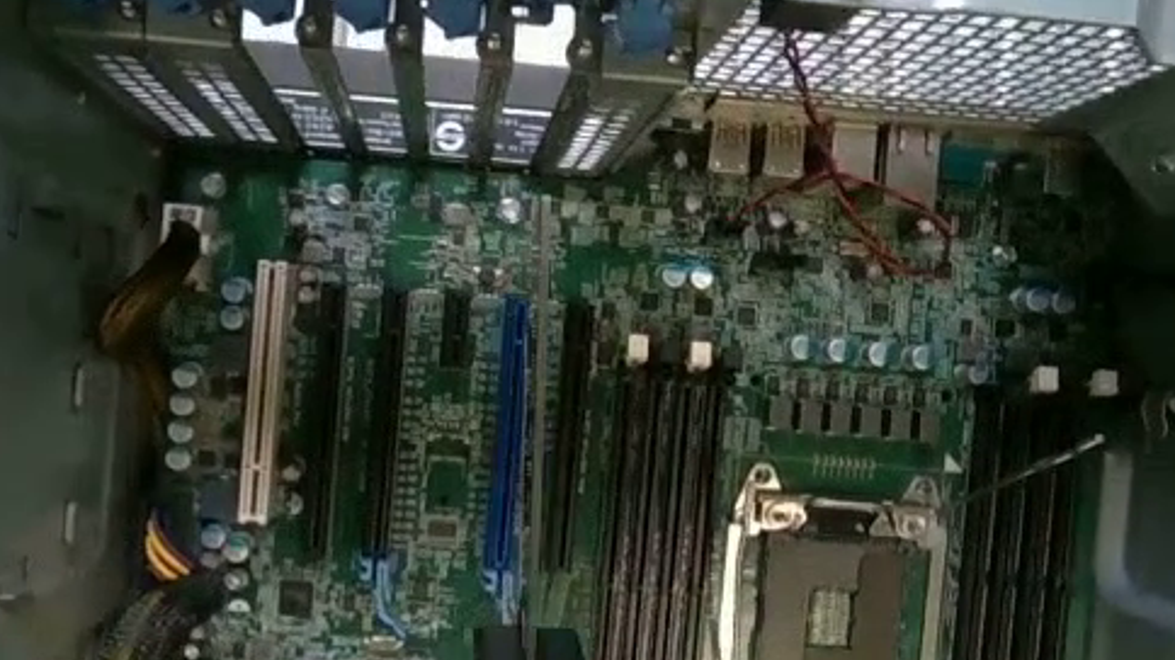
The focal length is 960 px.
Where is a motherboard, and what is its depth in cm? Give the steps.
Location: (656, 411)
Endpoints: (165, 426), (1058, 446)
Apparent size = sqrt((1058 - 165)^2 + (446 - 426)^2) = 893 px
Real size ≈ 30.2 cm
Distance from the camera = focal length * real size / apparent size = 960 * 30.2 / 893 = 32.5 cm
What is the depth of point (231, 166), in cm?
32.2
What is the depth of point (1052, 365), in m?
0.325
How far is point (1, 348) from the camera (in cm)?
21.7
